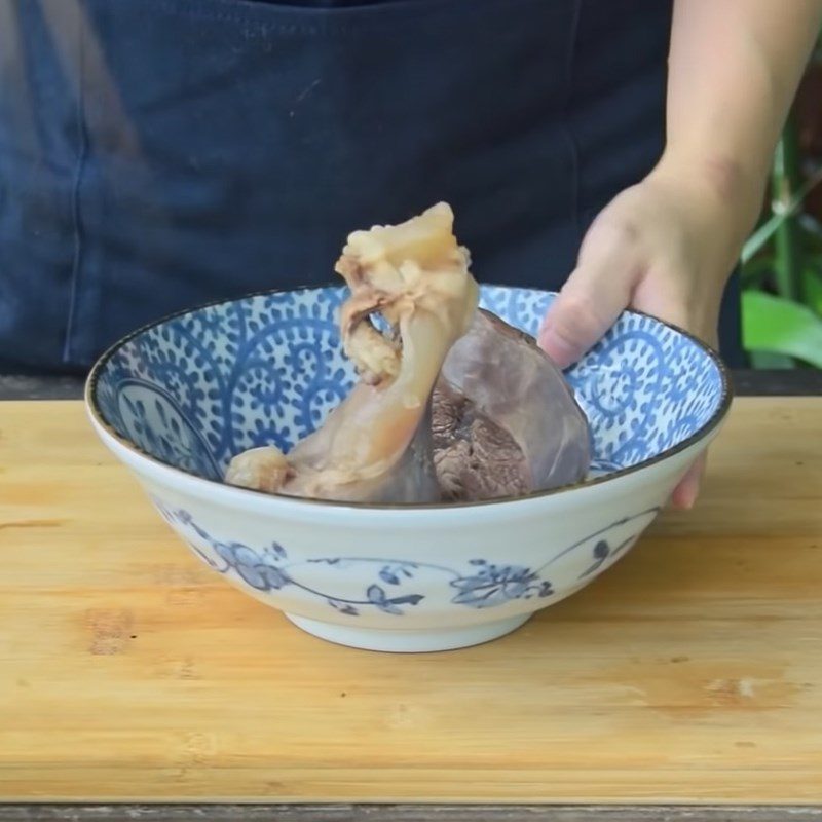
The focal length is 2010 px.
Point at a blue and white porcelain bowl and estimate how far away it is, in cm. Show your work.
Location: (389, 549)
Endpoints: (97, 431), (672, 487)
Span in pixels = sqrt((672 - 97)^2 + (487 - 431)^2) = 578 px
Actual span: about 21.8 cm
Depth = focal length * actual span / span in pixels = 2010 * 21.8 / 578 = 75.8 cm
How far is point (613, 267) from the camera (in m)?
0.90
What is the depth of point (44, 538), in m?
0.87
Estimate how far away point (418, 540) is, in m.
0.70
